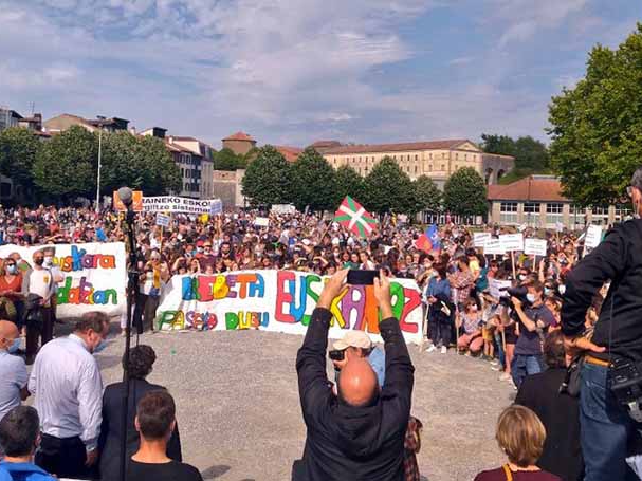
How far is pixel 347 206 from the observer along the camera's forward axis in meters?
18.4

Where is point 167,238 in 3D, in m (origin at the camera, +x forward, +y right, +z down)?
(23.67, -5.17, -0.07)

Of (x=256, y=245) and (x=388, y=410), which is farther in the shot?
(x=256, y=245)

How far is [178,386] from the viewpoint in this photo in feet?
33.6

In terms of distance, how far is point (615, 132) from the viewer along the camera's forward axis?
34.7 metres

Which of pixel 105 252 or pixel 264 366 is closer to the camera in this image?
pixel 264 366

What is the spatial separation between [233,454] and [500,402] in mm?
4211

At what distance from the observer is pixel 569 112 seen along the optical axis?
4402 centimetres

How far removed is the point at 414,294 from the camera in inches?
558

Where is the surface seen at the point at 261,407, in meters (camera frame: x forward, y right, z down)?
(9.31, -0.78, 2.20)

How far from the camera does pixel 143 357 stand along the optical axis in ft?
16.2

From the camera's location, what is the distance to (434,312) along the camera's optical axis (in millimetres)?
13693

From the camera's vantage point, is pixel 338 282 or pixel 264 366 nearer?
pixel 338 282

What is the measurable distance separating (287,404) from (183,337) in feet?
17.3

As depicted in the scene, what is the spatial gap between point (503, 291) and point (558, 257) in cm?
959

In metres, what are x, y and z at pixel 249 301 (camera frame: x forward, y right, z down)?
(15.34, -1.56, 1.33)

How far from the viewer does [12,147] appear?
7618cm

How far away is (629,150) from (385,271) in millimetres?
20807

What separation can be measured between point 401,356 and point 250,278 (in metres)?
12.2

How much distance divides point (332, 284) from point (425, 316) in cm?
1087

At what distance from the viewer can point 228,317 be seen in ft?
50.4

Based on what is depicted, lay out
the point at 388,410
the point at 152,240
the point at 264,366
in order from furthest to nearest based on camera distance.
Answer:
the point at 152,240 > the point at 264,366 > the point at 388,410

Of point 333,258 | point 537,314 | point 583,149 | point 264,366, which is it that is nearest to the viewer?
point 537,314
